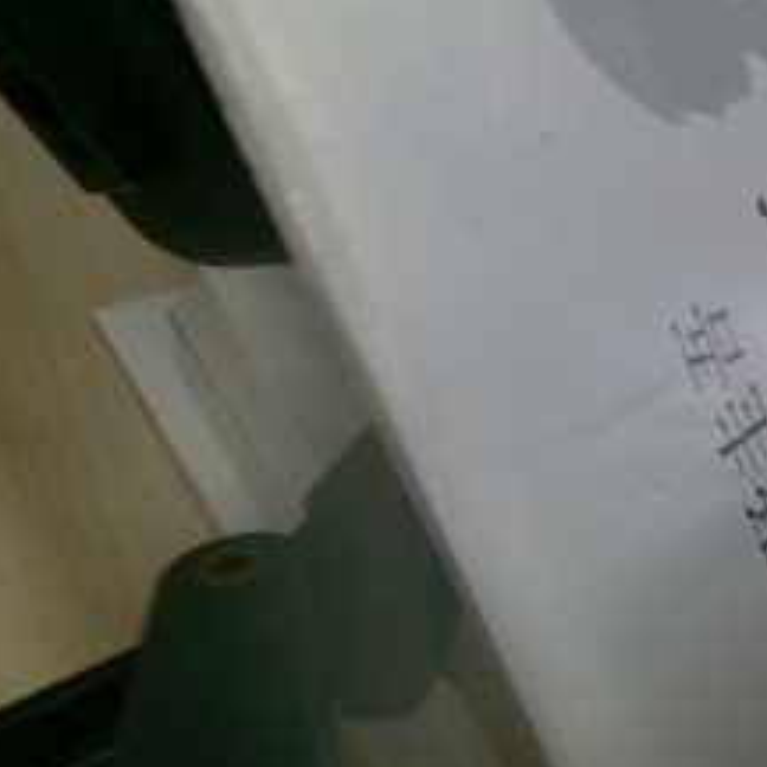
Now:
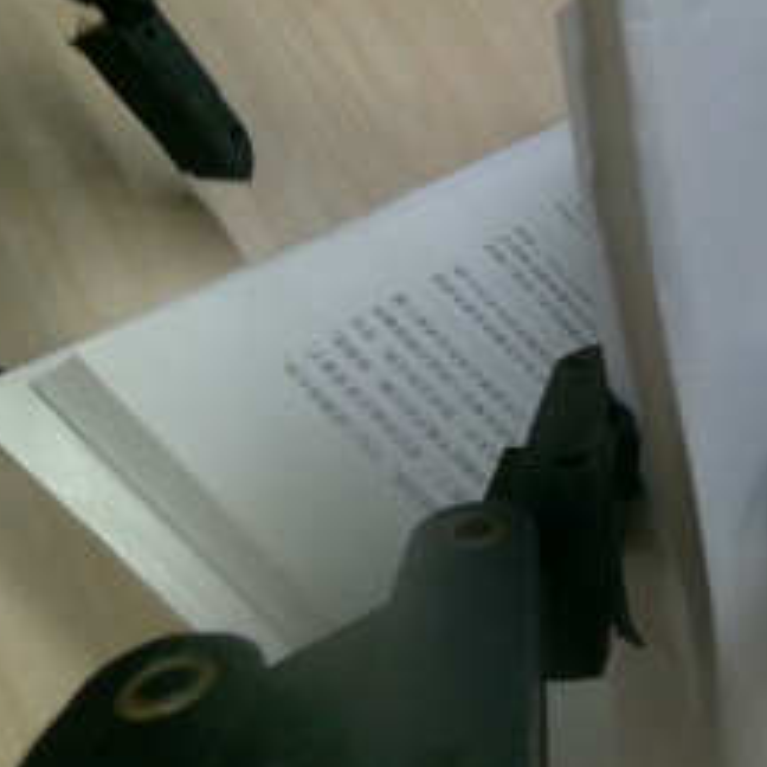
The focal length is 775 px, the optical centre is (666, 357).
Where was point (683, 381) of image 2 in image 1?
moved
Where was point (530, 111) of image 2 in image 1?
hidden
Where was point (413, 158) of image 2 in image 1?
hidden
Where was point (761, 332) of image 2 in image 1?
moved
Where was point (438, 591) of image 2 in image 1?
on the gripper
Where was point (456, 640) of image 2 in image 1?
on the gripper
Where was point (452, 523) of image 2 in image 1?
on the gripper
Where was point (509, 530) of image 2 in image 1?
on the gripper
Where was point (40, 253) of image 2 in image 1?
hidden
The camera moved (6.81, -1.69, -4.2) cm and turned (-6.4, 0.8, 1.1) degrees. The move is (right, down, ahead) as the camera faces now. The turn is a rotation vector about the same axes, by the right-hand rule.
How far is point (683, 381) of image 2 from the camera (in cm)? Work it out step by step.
In image 1: it moved, so can't triangulate
Depth by eye ≈ 7.5 cm
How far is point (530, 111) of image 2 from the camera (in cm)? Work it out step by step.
In image 1: hidden, so can't triangulate
Depth by eye ≈ 27.2 cm
